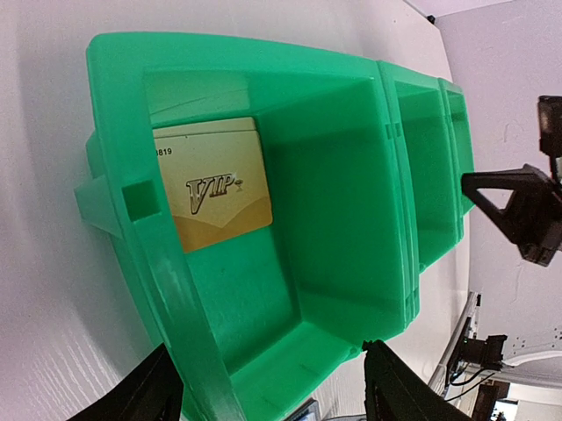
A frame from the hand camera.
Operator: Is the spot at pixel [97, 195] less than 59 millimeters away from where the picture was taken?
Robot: No
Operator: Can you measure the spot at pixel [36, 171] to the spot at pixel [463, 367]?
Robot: 848 millimeters
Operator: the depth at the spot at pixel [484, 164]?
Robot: 600 millimeters
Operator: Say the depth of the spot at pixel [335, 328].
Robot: 181 millimeters
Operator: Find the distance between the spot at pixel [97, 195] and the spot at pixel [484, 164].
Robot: 774 millimeters
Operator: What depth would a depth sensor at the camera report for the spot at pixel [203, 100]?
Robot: 103 millimeters
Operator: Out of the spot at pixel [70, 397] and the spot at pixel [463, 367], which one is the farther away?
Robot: The spot at pixel [463, 367]
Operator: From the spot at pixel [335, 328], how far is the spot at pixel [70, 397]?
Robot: 159 millimeters
